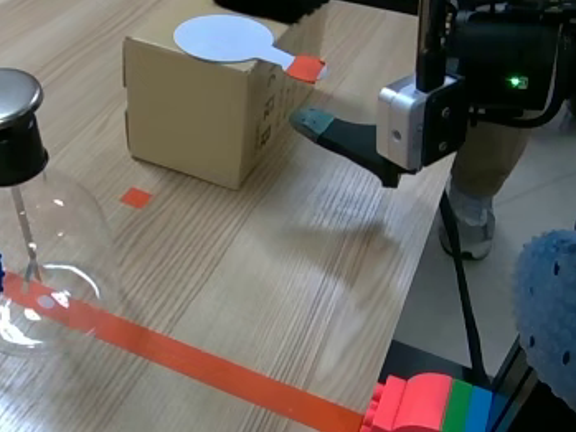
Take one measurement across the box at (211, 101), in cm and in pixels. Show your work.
True size ≈ 14.3 cm
Edges: (160, 5), (249, 172)
Apparent size = √((249 − 160)² + (172 − 5)²) = 189 px
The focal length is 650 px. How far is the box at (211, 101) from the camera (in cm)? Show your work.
Distance = focal length × true size ÷ apparent size = 650 × 14.3 ÷ 189 = 49.2 cm
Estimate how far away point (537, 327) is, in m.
0.101
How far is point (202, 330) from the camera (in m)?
0.400
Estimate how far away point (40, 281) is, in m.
0.357
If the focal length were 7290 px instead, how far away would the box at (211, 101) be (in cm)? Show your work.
Distance = focal length × true size ÷ apparent size = 7290 × 14.3 ÷ 189 = 551.6 cm
